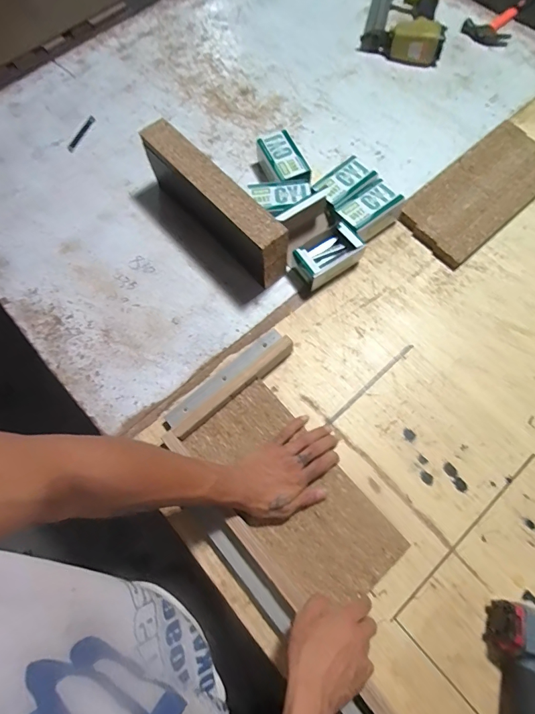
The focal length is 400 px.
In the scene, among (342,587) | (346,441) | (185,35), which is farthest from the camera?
(185,35)

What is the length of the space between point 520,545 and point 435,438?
0.17 metres

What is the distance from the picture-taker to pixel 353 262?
0.69m

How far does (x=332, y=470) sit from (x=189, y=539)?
222 mm

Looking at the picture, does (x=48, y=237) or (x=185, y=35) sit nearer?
(x=48, y=237)

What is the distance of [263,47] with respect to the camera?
86.5 cm

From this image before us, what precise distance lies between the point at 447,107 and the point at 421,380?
0.58 meters

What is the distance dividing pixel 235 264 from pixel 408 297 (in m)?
0.30

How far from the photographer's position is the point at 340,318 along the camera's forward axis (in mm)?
661

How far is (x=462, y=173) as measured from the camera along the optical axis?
2.380 ft

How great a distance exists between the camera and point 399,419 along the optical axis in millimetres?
601

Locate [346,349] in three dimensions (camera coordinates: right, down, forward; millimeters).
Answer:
(128, -13, 643)

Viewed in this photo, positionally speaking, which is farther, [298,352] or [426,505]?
[298,352]

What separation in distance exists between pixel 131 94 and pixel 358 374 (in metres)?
0.75

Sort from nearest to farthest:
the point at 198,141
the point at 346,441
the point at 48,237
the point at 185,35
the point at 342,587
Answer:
1. the point at 342,587
2. the point at 346,441
3. the point at 48,237
4. the point at 198,141
5. the point at 185,35

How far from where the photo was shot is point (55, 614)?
0.26 metres

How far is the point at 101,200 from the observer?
75.3cm

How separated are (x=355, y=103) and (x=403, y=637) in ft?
3.07

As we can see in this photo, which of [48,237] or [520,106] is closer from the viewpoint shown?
[48,237]

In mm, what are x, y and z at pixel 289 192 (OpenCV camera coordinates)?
(39, -283, 684)

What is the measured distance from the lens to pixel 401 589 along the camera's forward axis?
0.53 metres

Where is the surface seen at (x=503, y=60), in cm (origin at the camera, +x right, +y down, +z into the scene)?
(49.9, -62.7, 83.9)

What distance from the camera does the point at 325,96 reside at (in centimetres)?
82.7
